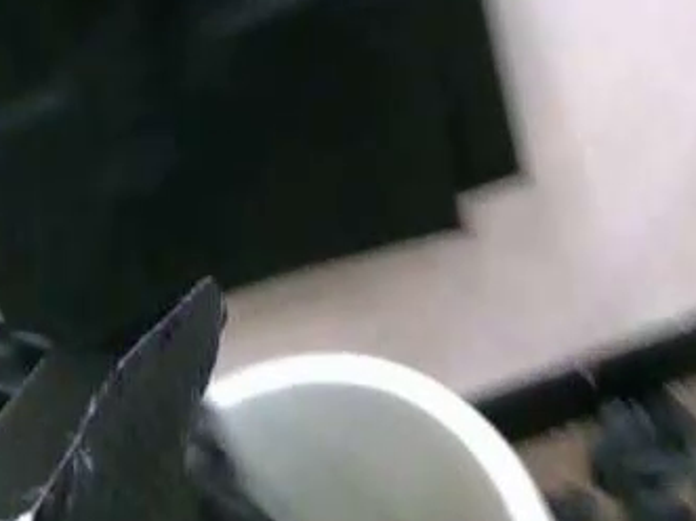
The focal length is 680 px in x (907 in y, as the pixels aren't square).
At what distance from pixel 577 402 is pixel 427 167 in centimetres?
24.9

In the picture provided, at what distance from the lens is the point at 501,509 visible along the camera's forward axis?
0.801 feet

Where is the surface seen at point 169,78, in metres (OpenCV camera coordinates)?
(-0.098, -0.076, 0.397)

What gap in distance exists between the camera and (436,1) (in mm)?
366

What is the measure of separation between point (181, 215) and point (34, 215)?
85 mm

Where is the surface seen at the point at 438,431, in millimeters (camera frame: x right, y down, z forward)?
(37, 53, 278)

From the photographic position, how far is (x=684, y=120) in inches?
17.40

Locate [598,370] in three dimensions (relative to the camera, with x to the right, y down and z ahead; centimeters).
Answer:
(20.8, 6.8, 54.6)

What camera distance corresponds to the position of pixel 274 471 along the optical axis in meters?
0.337

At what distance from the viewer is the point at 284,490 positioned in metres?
0.340

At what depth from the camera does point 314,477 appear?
335mm

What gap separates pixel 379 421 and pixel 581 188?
0.243 metres

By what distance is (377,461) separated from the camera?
1.035 feet

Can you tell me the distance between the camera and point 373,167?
413mm

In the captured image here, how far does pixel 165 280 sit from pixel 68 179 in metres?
0.073

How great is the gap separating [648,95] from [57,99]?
362 millimetres

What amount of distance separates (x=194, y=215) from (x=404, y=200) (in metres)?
0.130

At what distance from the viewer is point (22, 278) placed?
450 mm
